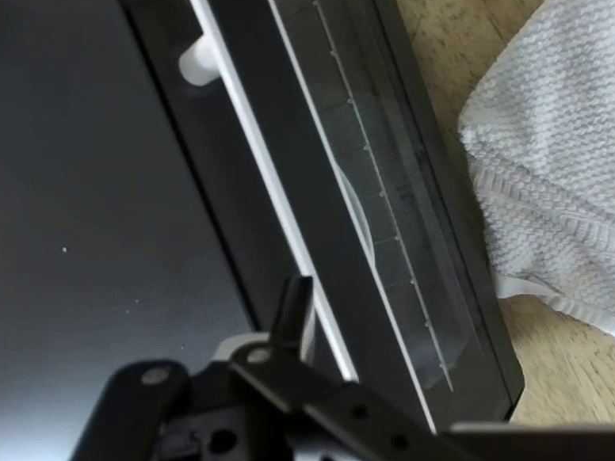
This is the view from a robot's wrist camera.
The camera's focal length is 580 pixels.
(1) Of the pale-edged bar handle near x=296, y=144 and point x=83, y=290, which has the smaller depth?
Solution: The pale-edged bar handle near x=296, y=144
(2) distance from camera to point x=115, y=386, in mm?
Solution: Roughly 108 millimetres
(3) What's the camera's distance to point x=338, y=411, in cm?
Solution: Roughly 9.1 centimetres
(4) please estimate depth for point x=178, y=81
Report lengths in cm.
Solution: Roughly 17.4 centimetres
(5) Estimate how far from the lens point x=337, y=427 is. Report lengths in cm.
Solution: Roughly 8.7 centimetres
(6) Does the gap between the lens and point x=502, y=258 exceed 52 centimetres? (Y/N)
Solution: N
